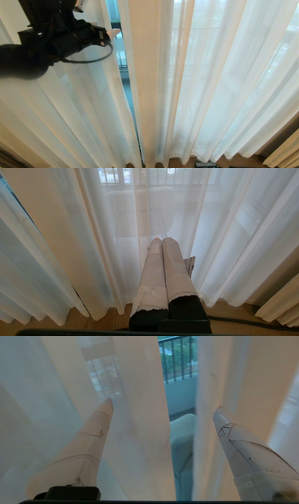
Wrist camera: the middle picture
> Estimate how far point [235, 256] lies from the wood floor at [47, 323] in the physical scene. In cm, please. Reply in plain English.
About 142.1 cm.
> Estimate how far point [259, 216] lies from point [116, 226] in the physical scene. In cm, please. Reply in plain English.
About 65.9 cm.
> Estimate how far point [224, 296] lies from point [170, 225] in the physical scene. In cm, please. Reply in plain English.
About 90.7 cm.
> Estimate how far point [32, 193] lies from point [265, 320] in the physical scene. In cm, please. Reply in plain English.
About 168.2 cm.
